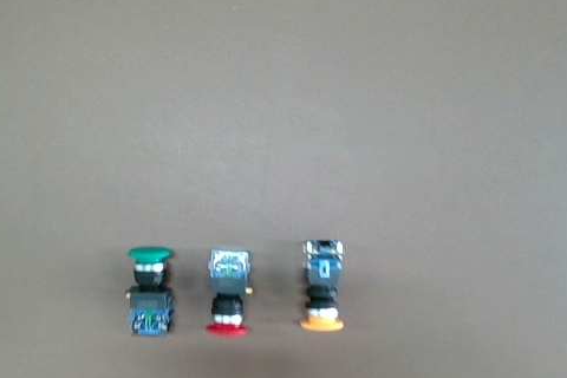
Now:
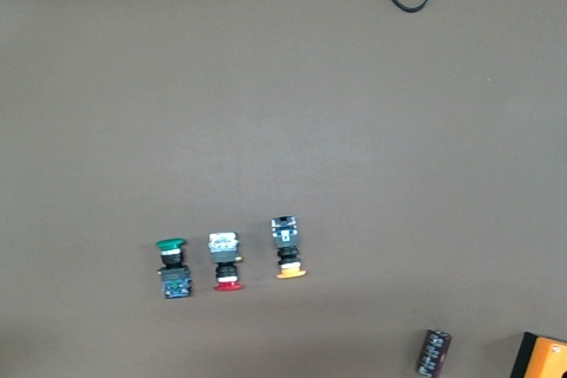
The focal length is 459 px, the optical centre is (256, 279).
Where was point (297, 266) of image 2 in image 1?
[333, 315]
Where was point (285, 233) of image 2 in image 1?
[324, 264]
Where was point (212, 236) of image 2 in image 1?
[215, 253]
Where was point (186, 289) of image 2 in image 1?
[164, 325]
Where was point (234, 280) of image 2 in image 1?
[238, 322]
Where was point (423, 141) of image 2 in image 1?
[533, 161]
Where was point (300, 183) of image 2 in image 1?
[353, 194]
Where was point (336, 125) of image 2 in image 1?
[416, 119]
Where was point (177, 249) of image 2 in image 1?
[160, 265]
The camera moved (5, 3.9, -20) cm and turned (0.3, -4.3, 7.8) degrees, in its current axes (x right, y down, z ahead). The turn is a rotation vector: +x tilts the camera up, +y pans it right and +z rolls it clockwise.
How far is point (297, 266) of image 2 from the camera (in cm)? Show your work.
Match in image 1: (333, 315)
Lens distortion: small
Without the rotation = (333, 315) rotated by (-0.3, 4.3, -7.8) degrees = (373, 305)
Disparity in x = 373 - 297 = 76 px
Pixels from centre = 373 - 256 = 117 px
Depth = (focal length * move right - pixels from centre * move ahead) / disparity = (459 * 5 - 117 * (-20)) / 76 = (2295 - (-2340)) / 76 = 4635 / 76 = 61.0 cm
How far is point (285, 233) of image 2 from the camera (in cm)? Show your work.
Match in image 1: (324, 264)
Lens distortion: small
Without the rotation = (324, 264) rotated by (-0.3, 4.3, -7.8) degrees = (357, 255)
Disparity in x = 357 - 285 = 72 px
Pixels from centre = 357 - 256 = 101 px
Depth = (focal length * move right - pixels from centre * move ahead) / disparity = (459 * 5 - 101 * (-20)) / 72 = (2295 - (-2020)) / 72 = 4315 / 72 = 59.9 cm
